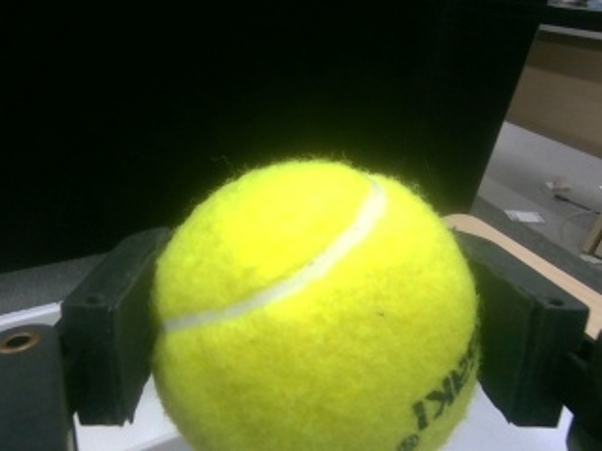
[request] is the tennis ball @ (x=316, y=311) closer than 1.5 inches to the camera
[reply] No
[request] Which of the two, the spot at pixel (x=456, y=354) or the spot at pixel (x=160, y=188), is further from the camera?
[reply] The spot at pixel (x=160, y=188)
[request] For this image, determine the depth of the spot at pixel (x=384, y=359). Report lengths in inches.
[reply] Roughly 2.7 inches
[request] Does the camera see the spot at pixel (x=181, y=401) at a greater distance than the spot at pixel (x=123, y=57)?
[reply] No
